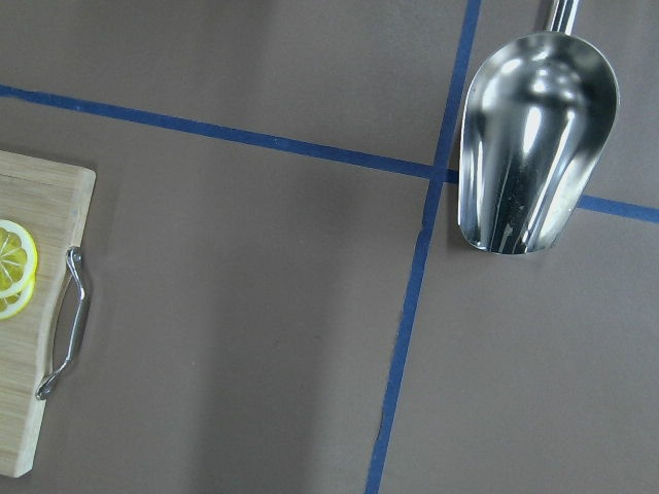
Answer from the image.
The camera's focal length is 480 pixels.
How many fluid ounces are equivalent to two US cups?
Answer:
16 US fluid ounces
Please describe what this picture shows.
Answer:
The picture shows a shiny metal scoop on a grey surface marked with crossing blue lines, with part of a wooden board or tray bearing a metal handle and yellow citrus slices at the left.
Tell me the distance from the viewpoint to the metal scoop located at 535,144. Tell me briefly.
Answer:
32.2 cm, roughly.
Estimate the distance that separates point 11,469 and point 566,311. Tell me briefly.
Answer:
Close to 43.1 cm.
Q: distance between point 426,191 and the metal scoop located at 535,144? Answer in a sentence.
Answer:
It's about 8.0 cm.
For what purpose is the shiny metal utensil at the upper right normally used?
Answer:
Scooping ice or dry goods
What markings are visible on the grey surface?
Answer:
Blue lines cross one another on the grey surface.
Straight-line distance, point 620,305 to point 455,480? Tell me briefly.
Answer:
Estimated: 17.4 cm.
